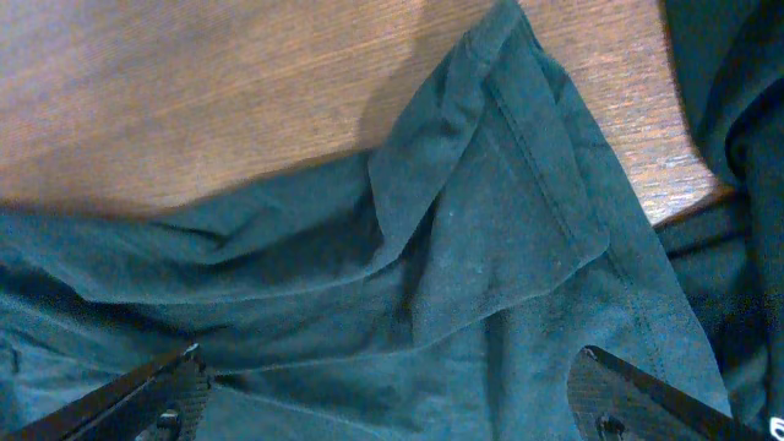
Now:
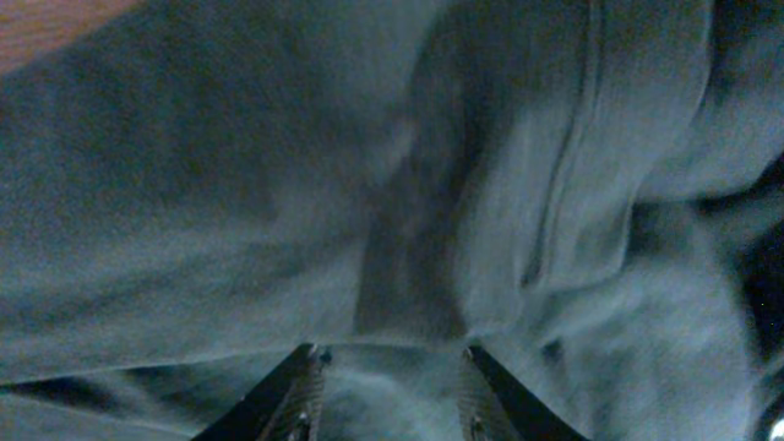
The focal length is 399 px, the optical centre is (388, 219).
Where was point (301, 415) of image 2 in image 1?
on the gripper
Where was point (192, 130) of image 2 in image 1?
[359, 197]
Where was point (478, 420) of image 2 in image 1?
on the gripper
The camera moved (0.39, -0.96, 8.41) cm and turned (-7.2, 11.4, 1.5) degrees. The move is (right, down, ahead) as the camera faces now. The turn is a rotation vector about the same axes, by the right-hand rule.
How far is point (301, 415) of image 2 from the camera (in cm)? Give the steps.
In image 1: it moves with the camera, so can't triangulate
Depth ≈ 8.1 cm
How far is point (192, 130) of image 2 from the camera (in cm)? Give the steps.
In image 1: (359, 197)
Lens distortion: small
Corrected for the turn = (359, 197) rotated by (7.2, -11.4, -1.5) degrees = (274, 146)
Shift in x = 274 - 192 = 82 px
Pixels from centre = 274 - 388 = -114 px
Depth = (focal length × move right - pixels from centre × move ahead) / shift = (399 × 0.39 - (-114) × 8.41) / 82 = (155.61 - (-958.74)) / 82 = 1114.35 / 82 = 13.6 cm
